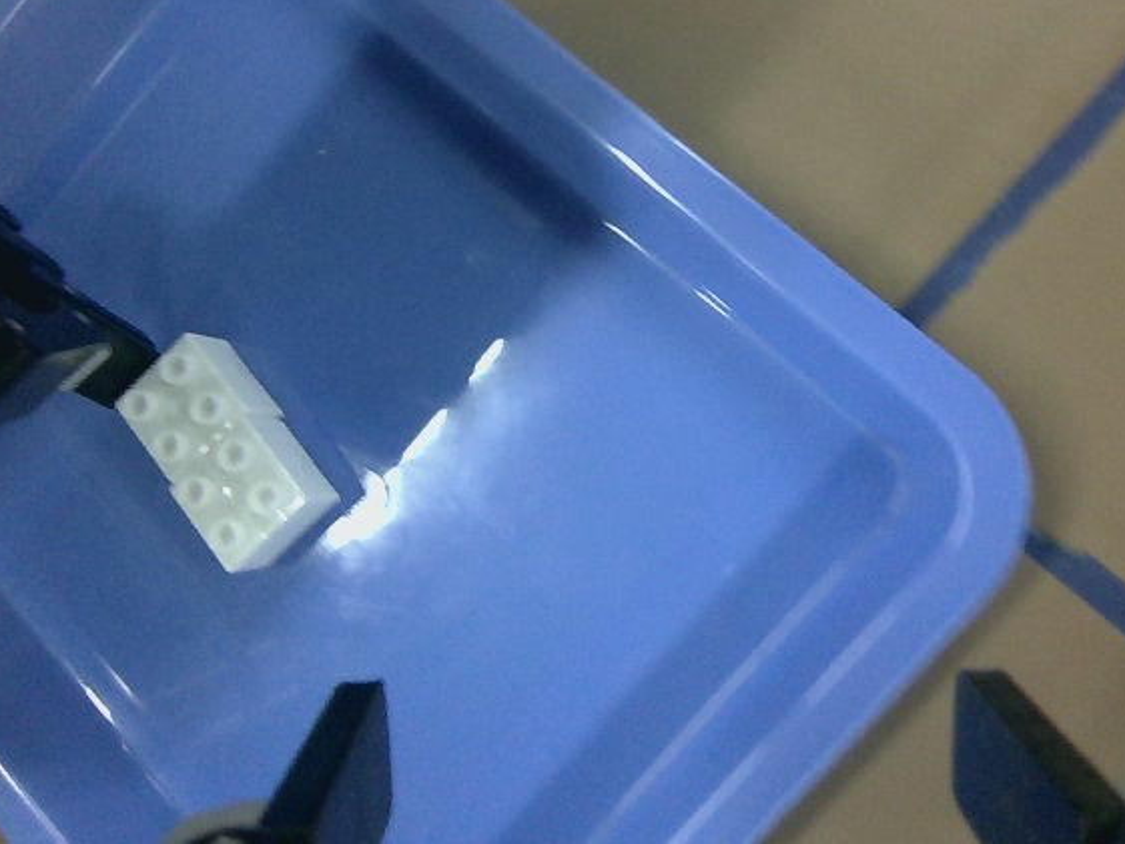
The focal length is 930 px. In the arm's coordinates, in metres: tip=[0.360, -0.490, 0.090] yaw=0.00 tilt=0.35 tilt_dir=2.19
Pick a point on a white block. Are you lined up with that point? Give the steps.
White block: at (201, 413)
Going straight down, the gripper lands at: (714, 636)
Offset right in the image ≈ -0.139 m
Offset up in the image ≈ 0.062 m
Image right, in the arm's axes = (cos(yaw), sin(yaw)) = (cos(0.00), sin(0.00)) = (1.000, 0.000)
Image up, in the arm's axes = (-sin(yaw), cos(yaw)) = (0.000, 1.000)
Move = offset right * image right + offset up * image up = -0.139 * (1.000, 0.000) + 0.062 * (0.000, 1.000) = (-0.139, 0.062) m
Target = tip + move = (0.360, -0.490) + (-0.139, 0.062) = (0.221, -0.428) m
Distance to move = sqrt((-0.139)^2 + 0.062^2) = 0.152 m
Lined up (within 0.02 m)? 0.152 >= 0.02, so no
